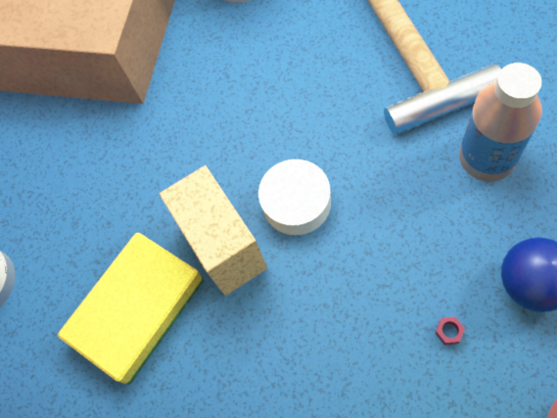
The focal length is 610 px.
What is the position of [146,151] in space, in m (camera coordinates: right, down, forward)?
(-0.126, -0.055, 0.584)

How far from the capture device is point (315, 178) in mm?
525

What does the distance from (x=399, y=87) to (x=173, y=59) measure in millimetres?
231

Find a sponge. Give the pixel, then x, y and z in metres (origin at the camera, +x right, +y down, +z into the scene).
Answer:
[131, 308], at (-0.118, 0.080, 0.500)

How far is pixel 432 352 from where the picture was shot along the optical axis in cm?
48.4

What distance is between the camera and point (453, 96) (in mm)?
540

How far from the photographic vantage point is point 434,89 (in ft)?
1.791

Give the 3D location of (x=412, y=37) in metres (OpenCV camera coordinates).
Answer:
(0.127, -0.162, 0.568)

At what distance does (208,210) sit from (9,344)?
0.699ft

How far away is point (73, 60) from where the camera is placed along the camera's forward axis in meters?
0.550

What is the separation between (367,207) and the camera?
53.7 centimetres

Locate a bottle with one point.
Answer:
[501, 123]

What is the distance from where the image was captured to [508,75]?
433mm

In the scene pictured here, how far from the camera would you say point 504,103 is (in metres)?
0.438
